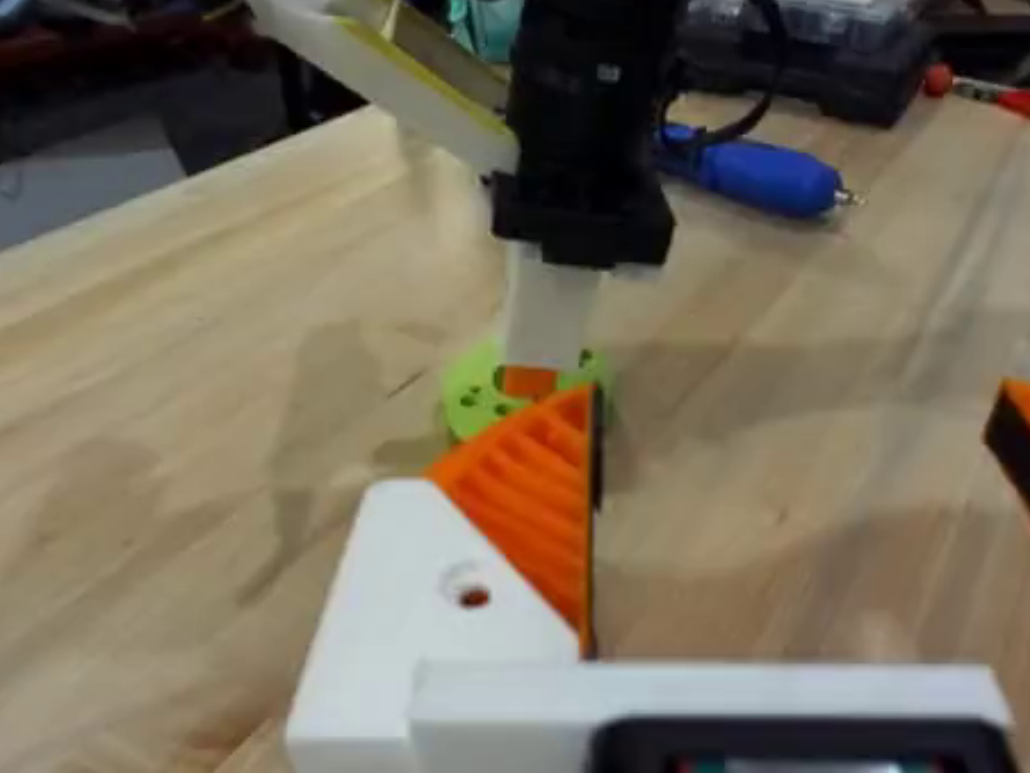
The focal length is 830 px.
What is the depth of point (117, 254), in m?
0.553
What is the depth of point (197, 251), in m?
0.560
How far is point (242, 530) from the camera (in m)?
0.369
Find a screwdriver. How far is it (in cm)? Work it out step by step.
Pixel: (775, 178)
Opposite edges: (747, 203), (760, 145)
Size in the image = sqrt((760 - 747)^2 + (203 - 145)^2) = 59 px
True size ≈ 4.3 cm
Distance from the camera = focal length * true size / size in the image = 830 * 4.3 / 59 = 60.5 cm
